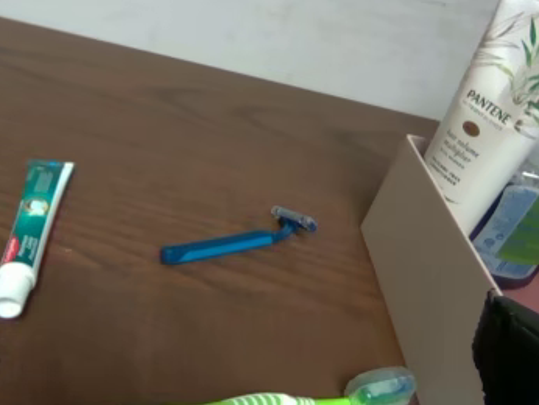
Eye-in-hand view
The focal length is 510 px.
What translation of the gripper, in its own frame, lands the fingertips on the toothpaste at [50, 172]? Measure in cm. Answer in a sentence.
The fingertips will meet the toothpaste at [50, 172] after a gripper-frame move of 12.2 cm left, 9.9 cm down and 24.0 cm forward.
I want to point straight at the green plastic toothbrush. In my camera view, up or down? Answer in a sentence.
To point straight at the green plastic toothbrush, the robot's hand shifts in its camera picture down.
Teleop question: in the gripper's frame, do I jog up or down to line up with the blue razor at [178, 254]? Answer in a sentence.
In the gripper's own frame, pointing straight at the blue razor at [178, 254] requires the gripper to move down.
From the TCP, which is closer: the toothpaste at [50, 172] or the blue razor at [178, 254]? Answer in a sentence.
Comparing the toothpaste at [50, 172] with the blue razor, the fingertips are nearer to the blue razor.
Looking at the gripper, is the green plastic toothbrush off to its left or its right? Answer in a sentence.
Aligning the TCP with the green plastic toothbrush requires a shift to the right.
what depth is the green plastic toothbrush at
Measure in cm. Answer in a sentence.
The depth at the green plastic toothbrush is 26.7 cm.
